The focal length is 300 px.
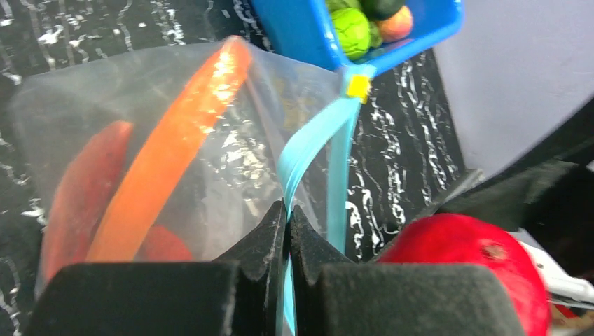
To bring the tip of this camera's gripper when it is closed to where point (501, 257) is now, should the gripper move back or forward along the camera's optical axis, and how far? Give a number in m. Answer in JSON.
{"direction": "back", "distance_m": 0.036}

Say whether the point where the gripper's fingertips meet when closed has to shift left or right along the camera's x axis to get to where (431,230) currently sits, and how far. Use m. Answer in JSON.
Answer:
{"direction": "right", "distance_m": 0.063}

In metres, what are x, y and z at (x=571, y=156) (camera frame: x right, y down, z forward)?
(0.141, -0.007, 0.151)

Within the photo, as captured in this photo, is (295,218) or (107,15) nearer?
(295,218)

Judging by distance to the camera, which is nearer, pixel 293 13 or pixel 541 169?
pixel 541 169

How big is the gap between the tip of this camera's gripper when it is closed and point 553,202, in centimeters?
16.0

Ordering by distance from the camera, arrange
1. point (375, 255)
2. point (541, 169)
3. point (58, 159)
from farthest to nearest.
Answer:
point (375, 255) > point (58, 159) > point (541, 169)

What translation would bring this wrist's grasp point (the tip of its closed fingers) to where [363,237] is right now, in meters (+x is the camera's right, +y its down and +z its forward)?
(0.117, 0.089, 0.338)

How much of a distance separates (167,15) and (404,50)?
0.907 feet

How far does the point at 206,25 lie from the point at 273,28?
0.08m

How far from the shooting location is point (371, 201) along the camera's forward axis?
50.4 cm

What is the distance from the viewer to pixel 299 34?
1.093 ft

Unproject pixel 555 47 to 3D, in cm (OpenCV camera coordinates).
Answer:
(46.9, -21.8, 53.0)

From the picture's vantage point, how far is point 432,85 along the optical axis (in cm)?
63.2

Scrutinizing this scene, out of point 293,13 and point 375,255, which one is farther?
point 375,255

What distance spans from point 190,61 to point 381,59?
0.21 meters

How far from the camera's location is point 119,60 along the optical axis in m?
0.30

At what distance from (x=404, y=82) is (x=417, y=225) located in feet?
1.64

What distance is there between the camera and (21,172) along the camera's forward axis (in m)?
0.25

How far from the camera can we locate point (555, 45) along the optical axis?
1.740ft

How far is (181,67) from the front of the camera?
321mm

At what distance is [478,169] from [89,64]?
78.1cm

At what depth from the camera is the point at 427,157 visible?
1.998ft

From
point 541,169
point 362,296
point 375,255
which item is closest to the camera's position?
point 362,296

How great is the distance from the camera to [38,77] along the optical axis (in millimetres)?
261

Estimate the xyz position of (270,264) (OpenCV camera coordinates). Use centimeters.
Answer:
(-0.5, 2.3, 7.5)

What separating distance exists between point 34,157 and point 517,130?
0.79 meters
